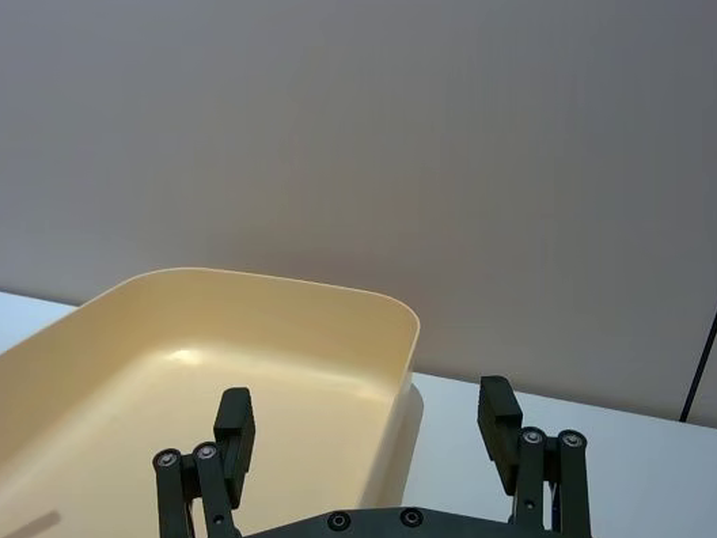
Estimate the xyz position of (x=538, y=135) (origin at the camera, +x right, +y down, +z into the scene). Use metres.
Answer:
(0.129, -0.096, 0.387)

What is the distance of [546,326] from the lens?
43.4 centimetres

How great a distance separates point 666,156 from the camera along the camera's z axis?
0.37 metres

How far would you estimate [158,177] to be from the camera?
0.48 m

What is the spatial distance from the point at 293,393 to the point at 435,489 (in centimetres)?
14.3

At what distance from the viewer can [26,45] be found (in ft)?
1.54

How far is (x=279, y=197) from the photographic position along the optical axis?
457mm

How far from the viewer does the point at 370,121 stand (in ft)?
1.36

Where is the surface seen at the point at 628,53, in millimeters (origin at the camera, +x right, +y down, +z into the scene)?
(179, -143, 356)

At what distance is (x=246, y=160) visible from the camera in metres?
0.45

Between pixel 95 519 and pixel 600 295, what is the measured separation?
0.39m

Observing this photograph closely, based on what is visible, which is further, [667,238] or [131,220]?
[131,220]

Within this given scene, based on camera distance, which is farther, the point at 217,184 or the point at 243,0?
the point at 217,184

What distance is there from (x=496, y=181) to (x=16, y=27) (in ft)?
1.41

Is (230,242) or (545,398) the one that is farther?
(230,242)

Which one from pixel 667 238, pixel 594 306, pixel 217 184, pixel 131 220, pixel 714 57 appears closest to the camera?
pixel 714 57

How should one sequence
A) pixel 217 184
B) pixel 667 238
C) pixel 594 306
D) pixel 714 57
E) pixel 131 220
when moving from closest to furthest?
pixel 714 57 → pixel 667 238 → pixel 594 306 → pixel 217 184 → pixel 131 220

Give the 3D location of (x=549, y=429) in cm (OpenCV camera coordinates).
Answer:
(14.7, 12.4, 40.7)

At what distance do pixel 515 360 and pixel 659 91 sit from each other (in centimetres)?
22.8

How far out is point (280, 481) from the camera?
35.2 cm

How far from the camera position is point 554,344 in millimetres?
437

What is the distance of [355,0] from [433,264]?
0.678 feet

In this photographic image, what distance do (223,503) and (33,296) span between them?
1.798ft
